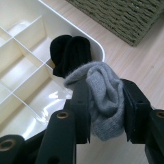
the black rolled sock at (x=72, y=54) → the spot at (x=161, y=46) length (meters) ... 0.20
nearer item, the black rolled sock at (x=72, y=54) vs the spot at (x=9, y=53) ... black rolled sock at (x=72, y=54)
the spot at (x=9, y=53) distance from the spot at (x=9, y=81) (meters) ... 0.04
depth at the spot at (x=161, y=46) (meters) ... 0.29
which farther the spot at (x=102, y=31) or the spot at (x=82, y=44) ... spot at (x=102, y=31)
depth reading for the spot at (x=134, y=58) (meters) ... 0.28
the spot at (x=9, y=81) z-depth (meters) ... 0.25
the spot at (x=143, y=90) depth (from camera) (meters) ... 0.26
